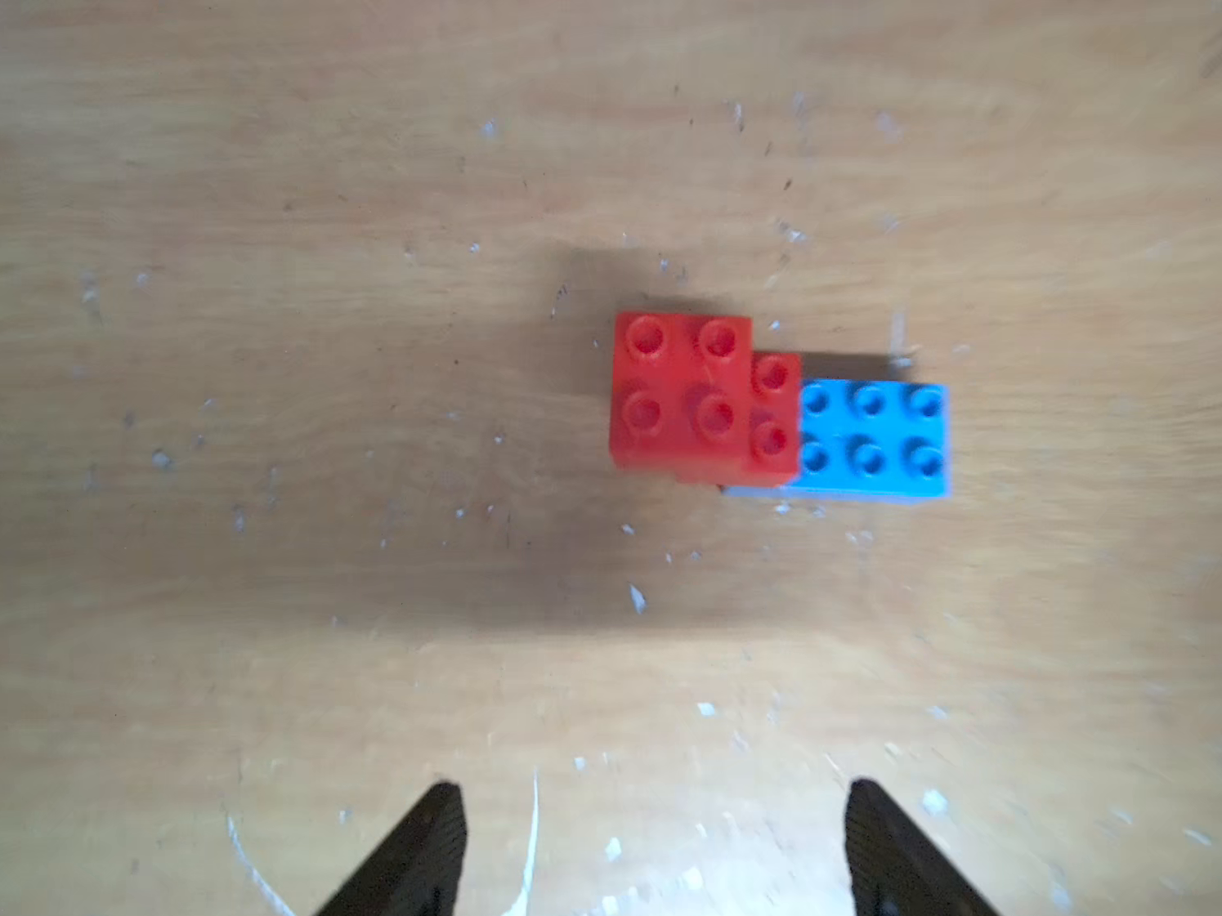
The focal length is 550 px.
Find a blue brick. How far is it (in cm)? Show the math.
Position in the image: (876, 426)
Opposite edges: (836, 498), (839, 380)
Span in the image = √((839 - 836)² + (498 - 380)²) = 118 px
Physical span ≈ 3.3 cm
Distance = focal length · physical span / span in the image = 550 · 3.3 / 118 = 15.4 cm
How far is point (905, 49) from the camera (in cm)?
19.3
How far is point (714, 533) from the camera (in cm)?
17.8
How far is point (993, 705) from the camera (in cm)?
17.2
